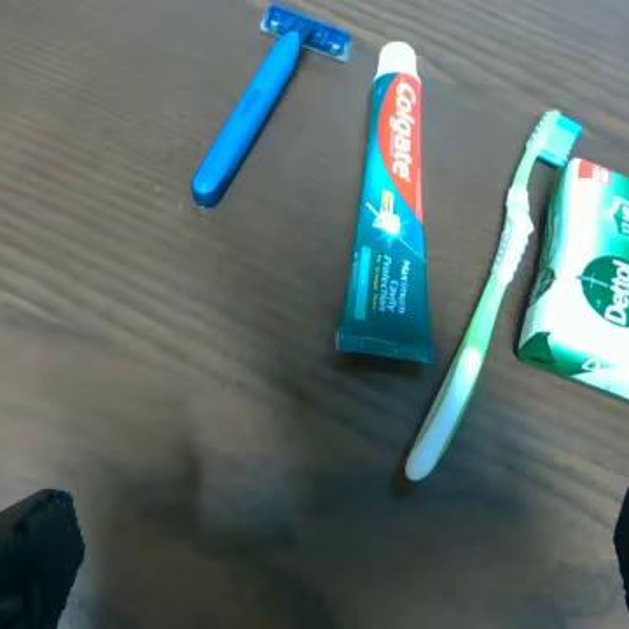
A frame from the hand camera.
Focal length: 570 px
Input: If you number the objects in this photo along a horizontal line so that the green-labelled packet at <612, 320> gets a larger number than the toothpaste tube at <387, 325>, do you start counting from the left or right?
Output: left
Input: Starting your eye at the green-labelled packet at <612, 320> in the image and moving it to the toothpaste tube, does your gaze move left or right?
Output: left
